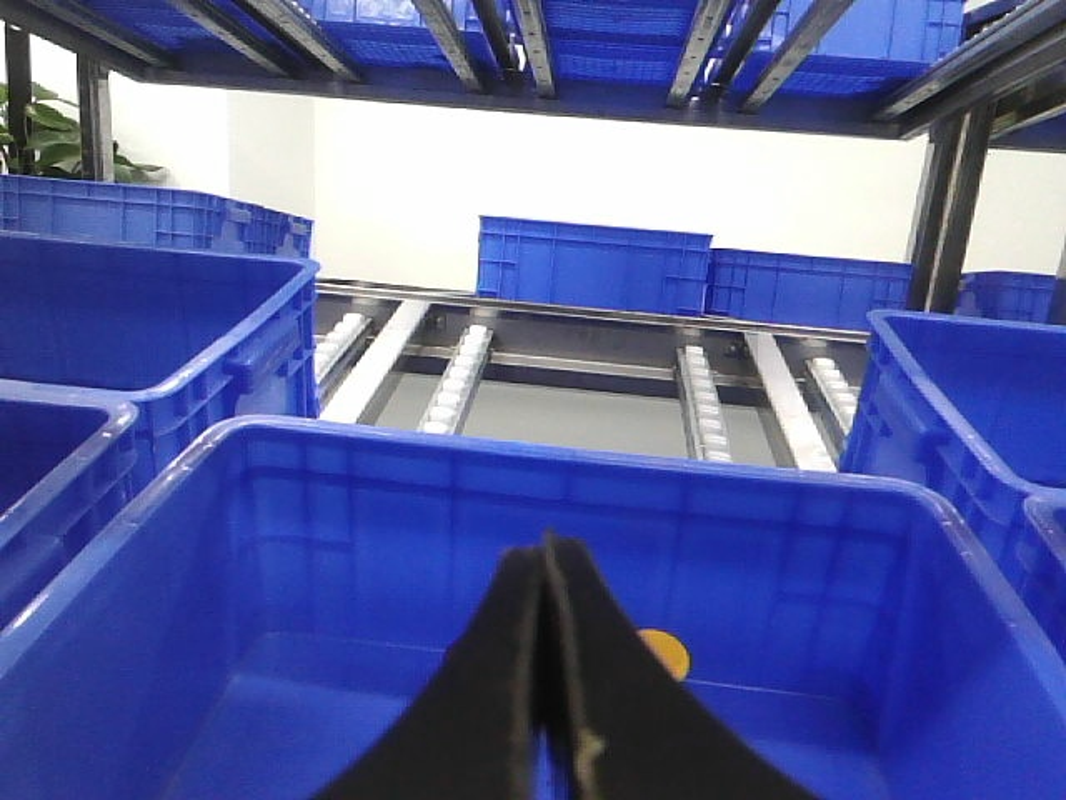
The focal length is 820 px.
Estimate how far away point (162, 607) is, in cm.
42.7
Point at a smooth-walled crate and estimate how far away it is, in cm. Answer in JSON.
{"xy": [272, 600], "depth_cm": 54.8}
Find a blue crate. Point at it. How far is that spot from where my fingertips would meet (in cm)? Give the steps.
Where the fingertips would meet: at (548, 606), depth ≈ 11.7 cm
Blue crate: at (530, 259), depth ≈ 154.2 cm
Ahead = object depth - fingertip depth = 154.2 - 11.7 = 142.5 cm
Right of the fingertips ≈ 0.2 cm
Down from the fingertips ≈ -26.1 cm
Total distance = √(ahead² + right² + down²) = √(142.5² + 0.2² + (-26.1)²) = 144.9 cm
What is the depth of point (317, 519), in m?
0.52
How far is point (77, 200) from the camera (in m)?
1.46
